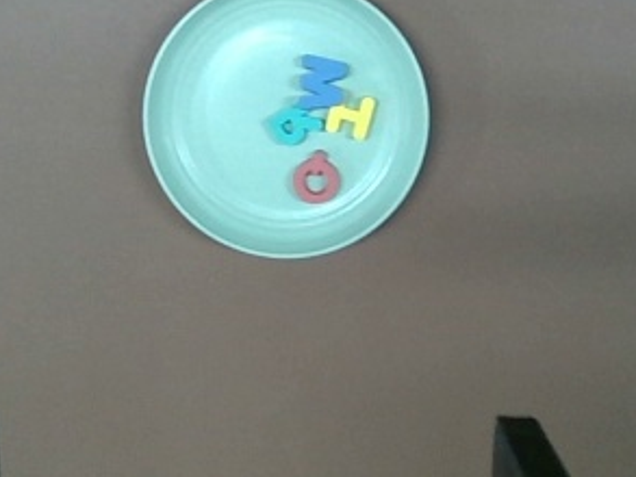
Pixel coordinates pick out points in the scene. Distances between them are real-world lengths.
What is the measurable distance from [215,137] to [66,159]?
113mm

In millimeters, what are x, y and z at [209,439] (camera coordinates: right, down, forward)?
(-85, 155, 675)

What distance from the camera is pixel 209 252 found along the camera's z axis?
0.634m

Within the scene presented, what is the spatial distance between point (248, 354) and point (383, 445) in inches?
5.02

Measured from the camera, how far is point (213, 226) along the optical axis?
0.608 metres

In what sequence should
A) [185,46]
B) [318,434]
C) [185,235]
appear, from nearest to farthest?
1. [185,46]
2. [185,235]
3. [318,434]

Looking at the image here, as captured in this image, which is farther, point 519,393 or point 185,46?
point 519,393

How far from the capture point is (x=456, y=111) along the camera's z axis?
0.605 meters

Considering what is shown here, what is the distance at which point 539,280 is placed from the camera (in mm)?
639

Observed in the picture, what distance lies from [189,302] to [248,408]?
0.096 meters

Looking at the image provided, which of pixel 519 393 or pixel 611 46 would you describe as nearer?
pixel 611 46

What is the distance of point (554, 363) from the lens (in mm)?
657

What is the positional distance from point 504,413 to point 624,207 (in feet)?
0.597

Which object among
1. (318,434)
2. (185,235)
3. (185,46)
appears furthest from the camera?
(318,434)

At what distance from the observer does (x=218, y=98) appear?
0.599 metres

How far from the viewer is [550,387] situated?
662 millimetres

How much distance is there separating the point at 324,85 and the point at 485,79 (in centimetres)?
11.6

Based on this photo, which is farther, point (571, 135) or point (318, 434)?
point (318, 434)

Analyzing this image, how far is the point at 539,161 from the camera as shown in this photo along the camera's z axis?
2.015 feet

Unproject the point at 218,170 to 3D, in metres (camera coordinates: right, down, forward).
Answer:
(-0.073, -0.051, 0.612)

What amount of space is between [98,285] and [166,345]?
6.9cm

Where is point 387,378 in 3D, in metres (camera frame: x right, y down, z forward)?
(0.053, 0.105, 0.661)

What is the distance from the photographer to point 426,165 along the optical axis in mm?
615
